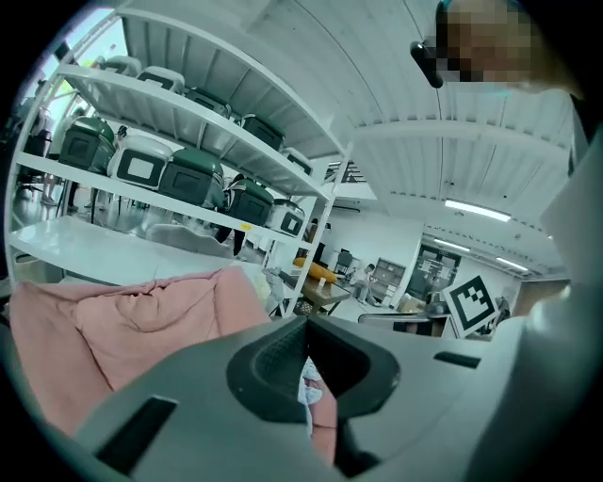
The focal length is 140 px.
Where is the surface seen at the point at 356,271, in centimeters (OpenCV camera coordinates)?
(145.2, 79.9, 364.7)

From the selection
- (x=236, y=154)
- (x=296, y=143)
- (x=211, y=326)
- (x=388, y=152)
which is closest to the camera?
(x=211, y=326)

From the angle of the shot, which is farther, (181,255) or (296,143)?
(296,143)

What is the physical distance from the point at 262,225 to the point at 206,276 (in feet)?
1.851

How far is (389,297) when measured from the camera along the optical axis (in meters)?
3.399

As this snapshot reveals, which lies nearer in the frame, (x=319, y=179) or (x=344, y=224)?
(x=319, y=179)

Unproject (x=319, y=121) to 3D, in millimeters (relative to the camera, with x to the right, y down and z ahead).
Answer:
(119, -834, 808)

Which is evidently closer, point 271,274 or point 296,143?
point 271,274

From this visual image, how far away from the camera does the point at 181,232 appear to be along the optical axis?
0.955 metres

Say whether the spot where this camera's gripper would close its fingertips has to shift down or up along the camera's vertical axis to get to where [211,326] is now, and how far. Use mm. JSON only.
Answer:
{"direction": "down", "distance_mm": 201}

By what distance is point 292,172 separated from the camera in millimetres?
802

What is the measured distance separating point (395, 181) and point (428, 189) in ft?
2.363

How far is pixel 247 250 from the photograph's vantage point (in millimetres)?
3559

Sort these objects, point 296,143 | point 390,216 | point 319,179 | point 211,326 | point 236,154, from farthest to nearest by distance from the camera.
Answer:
point 390,216 > point 319,179 > point 296,143 > point 236,154 > point 211,326

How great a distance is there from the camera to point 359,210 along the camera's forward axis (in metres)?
4.623

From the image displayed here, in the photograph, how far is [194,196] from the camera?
22.07 inches

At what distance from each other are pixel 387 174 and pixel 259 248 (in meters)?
3.586

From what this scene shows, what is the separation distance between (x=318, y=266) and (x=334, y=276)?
0.704ft

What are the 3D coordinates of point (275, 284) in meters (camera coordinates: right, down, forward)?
(-0.184, 0.293, 0.937)

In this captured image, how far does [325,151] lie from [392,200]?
10.113 ft

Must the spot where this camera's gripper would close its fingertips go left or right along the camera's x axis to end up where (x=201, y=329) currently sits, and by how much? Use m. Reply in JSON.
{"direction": "left", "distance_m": 0.284}

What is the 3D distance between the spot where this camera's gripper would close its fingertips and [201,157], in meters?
0.800

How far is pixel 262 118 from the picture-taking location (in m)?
0.659

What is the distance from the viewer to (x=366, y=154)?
2155 mm

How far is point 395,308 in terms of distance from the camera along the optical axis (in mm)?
3488

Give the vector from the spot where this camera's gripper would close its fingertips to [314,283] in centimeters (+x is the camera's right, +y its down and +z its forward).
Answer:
(11.0, 37.4, 129.9)

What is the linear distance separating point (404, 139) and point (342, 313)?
3082mm
